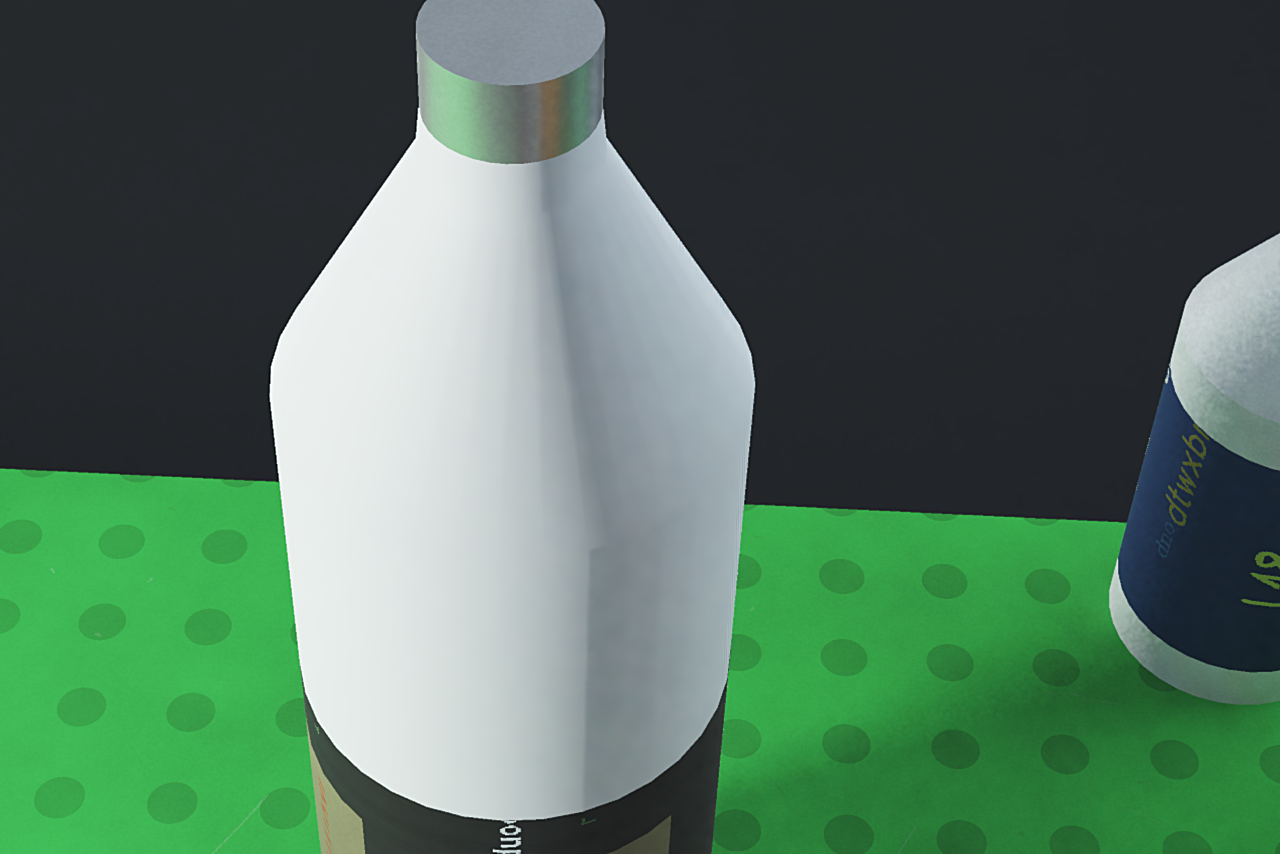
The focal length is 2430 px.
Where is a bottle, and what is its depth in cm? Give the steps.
Position in the image: (513, 475)
Endpoints: (274, 427), (750, 427)
Size in the image = 750 − 274 = 476 px
Real size ≈ 8.4 cm
Distance = focal length × real size ÷ size in the image = 2430 × 8.4 ÷ 476 = 42.9 cm
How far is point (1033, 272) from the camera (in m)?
1.859
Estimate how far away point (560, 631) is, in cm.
42.8
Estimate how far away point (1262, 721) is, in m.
0.684
